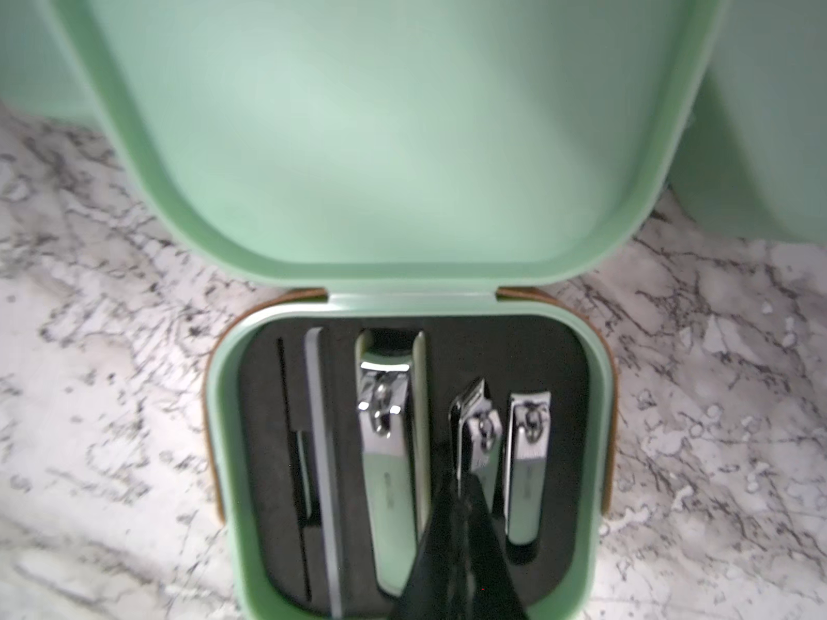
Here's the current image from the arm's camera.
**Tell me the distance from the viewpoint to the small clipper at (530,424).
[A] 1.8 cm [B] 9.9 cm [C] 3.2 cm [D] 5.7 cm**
[B]

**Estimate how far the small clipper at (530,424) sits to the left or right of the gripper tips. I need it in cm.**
1.9 cm to the right

